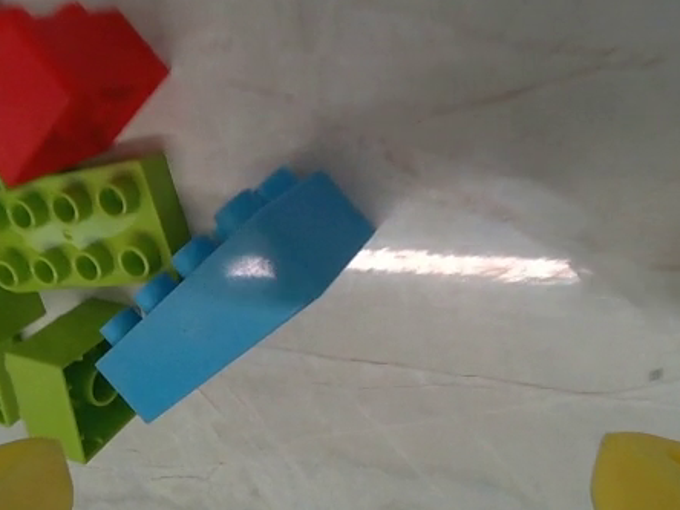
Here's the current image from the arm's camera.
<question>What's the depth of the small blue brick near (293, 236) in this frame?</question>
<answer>about 112 millimetres</answer>
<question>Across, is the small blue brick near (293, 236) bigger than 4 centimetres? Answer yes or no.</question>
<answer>no</answer>
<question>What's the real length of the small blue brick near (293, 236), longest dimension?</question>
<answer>about 69 millimetres</answer>
